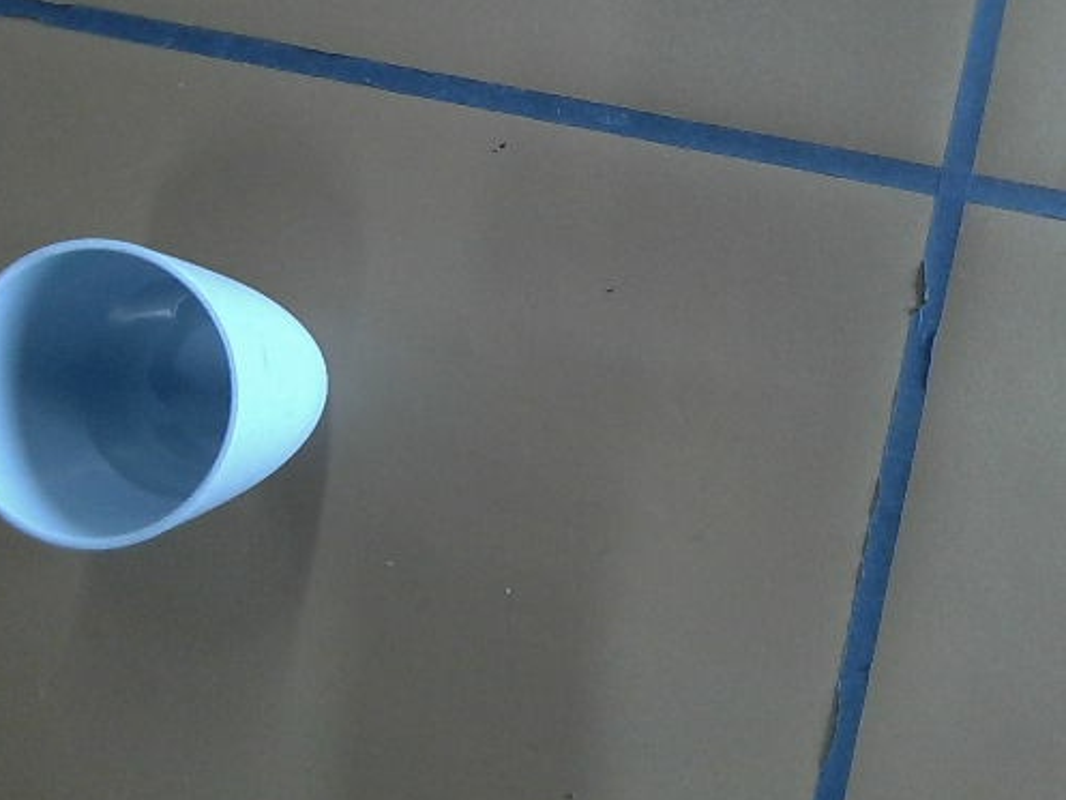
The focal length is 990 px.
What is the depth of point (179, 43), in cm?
36.4
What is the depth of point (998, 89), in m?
0.345
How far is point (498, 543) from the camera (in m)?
0.350
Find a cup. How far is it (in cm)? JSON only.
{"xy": [129, 389], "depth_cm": 33.0}
